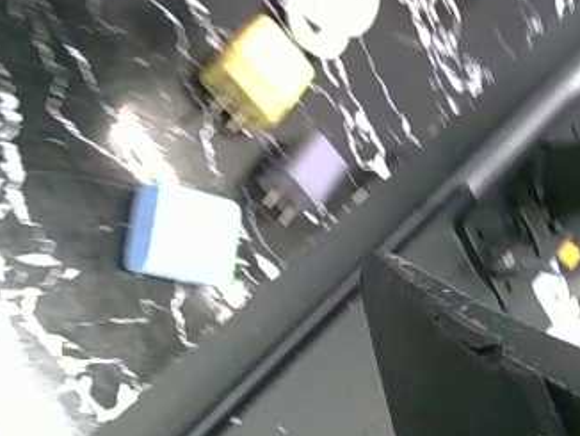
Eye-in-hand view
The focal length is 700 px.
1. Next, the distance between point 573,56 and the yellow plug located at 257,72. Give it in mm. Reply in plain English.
Roughly 355 millimeters.
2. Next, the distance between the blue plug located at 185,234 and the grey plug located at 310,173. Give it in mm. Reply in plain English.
Roughly 80 millimeters.
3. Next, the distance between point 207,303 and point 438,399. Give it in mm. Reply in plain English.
Roughly 242 millimeters.
